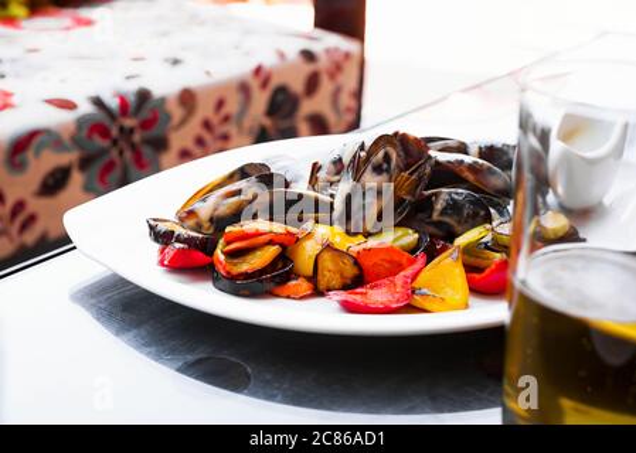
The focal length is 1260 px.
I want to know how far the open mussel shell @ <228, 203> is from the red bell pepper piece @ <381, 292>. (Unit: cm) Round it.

Around 11 cm

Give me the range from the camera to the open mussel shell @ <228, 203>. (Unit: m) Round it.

Around 0.70 m

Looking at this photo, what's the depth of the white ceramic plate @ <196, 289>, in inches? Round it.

Around 25 in

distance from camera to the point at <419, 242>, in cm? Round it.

Around 70 cm

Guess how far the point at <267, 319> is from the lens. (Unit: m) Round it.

Around 0.62 m

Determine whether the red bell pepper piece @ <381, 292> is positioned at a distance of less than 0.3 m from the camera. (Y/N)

N

